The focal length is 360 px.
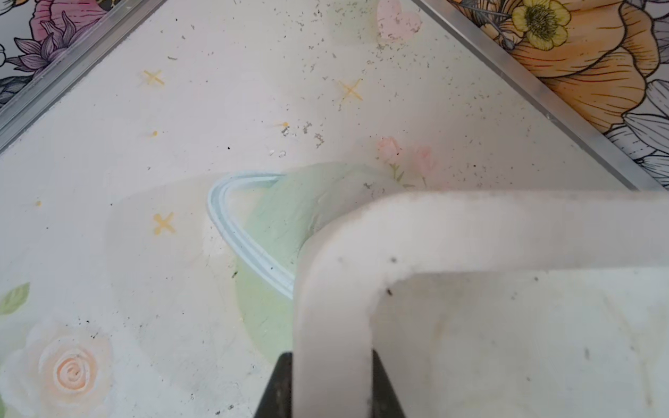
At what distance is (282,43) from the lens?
1.184 feet

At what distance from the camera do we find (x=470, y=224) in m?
0.08

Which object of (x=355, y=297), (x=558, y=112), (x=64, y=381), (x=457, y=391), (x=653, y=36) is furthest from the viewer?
(x=558, y=112)

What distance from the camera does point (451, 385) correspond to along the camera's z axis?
121 millimetres

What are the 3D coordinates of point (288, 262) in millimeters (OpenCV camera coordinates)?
(-43, 45, 336)

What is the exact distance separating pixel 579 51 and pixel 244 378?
41.7 centimetres

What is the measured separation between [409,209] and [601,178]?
1.290 feet

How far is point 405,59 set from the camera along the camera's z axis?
0.37 metres

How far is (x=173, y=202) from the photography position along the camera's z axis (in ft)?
1.10

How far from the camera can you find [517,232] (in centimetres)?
8.3

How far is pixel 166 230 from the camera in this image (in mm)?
332

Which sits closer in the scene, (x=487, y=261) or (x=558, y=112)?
(x=487, y=261)

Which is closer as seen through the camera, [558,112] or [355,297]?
[355,297]

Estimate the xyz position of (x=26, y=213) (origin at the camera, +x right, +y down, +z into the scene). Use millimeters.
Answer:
(-280, 2, 327)

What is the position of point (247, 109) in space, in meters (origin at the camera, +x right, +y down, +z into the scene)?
(-0.087, -0.095, 0.350)

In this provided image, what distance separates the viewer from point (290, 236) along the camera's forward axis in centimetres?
33.9

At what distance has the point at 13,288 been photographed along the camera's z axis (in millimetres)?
319

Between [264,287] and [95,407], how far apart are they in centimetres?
16.2

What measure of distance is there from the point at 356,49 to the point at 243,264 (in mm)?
233

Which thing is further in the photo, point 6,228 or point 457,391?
point 6,228

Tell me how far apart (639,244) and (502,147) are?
308 millimetres

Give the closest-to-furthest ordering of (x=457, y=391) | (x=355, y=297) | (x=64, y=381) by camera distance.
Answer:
(x=355, y=297) < (x=457, y=391) < (x=64, y=381)

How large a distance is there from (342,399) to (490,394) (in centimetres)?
6.7
